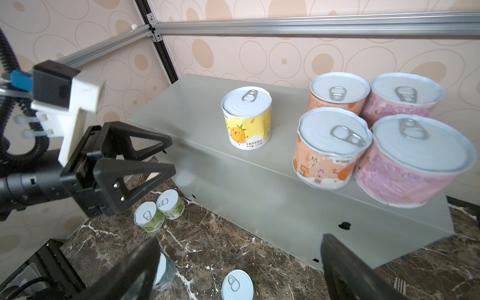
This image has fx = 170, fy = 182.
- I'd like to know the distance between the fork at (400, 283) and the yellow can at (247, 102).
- My estimate is 54.2 centimeters.
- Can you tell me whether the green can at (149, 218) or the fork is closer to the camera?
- The fork is the nearer one.
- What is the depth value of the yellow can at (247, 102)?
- It's roughly 24.8 centimeters from the lens.
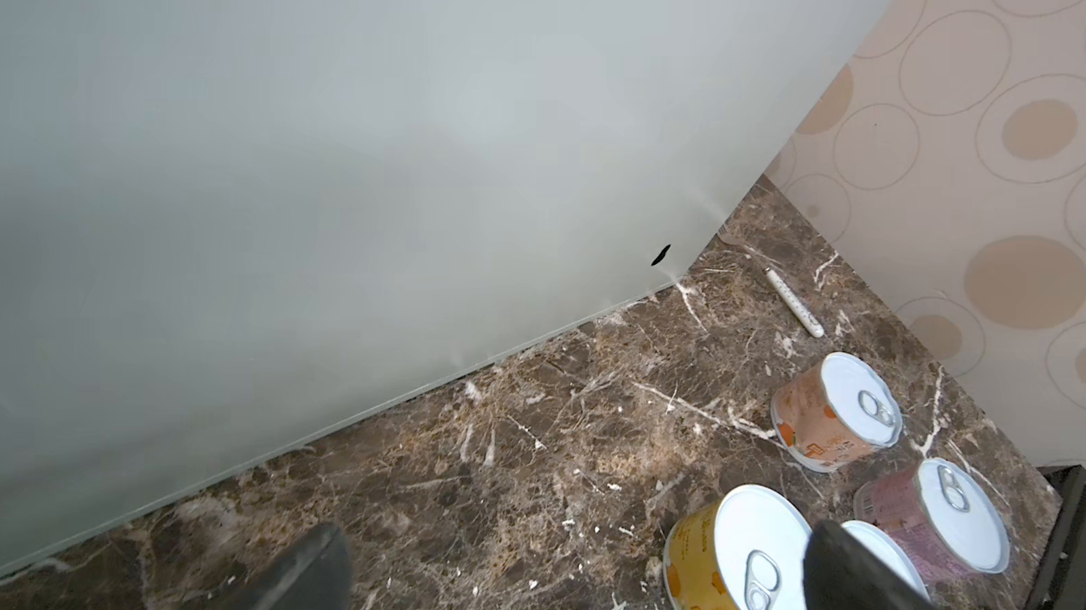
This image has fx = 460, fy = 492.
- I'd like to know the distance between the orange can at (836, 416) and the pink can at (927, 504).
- My estimate is 7.9 centimeters.
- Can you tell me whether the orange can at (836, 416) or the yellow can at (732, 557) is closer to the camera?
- The yellow can is the nearer one.
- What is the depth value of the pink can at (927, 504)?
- It's roughly 32.9 centimeters from the lens.
